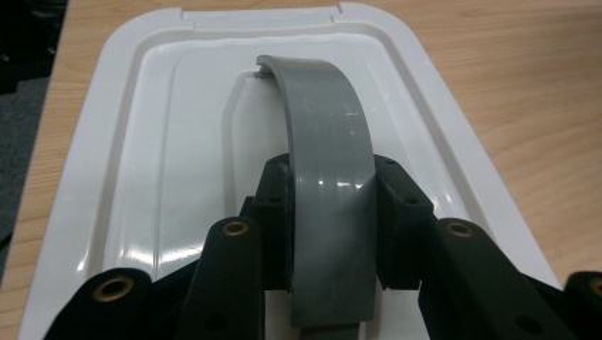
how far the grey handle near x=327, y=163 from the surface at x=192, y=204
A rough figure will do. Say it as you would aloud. Eight centimetres.
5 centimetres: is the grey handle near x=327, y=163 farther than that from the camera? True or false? True.
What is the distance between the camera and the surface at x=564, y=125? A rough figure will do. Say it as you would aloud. Seventeen centimetres.
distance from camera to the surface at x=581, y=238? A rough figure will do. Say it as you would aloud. Fourteen centimetres.
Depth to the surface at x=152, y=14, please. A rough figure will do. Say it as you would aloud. Twenty centimetres.
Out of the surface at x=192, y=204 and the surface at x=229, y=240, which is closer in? The surface at x=229, y=240.
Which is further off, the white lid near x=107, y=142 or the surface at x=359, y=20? The surface at x=359, y=20.
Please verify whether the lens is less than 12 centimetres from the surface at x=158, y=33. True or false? False.
